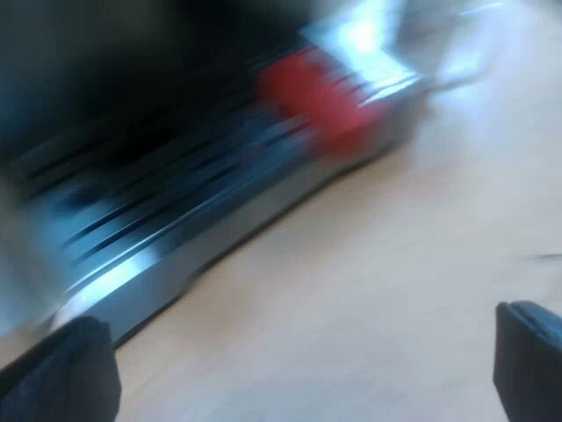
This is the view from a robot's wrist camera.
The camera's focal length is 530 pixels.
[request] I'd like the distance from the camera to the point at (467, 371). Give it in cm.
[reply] 34.0cm
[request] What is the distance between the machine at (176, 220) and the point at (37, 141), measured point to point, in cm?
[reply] 11.3cm
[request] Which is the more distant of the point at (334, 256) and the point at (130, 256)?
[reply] the point at (334, 256)
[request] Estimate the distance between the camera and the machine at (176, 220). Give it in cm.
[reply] 33.2cm
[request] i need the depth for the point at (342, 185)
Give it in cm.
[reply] 43.1cm
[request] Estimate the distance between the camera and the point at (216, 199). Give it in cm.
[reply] 34.4cm
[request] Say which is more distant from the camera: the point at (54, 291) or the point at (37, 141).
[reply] the point at (37, 141)
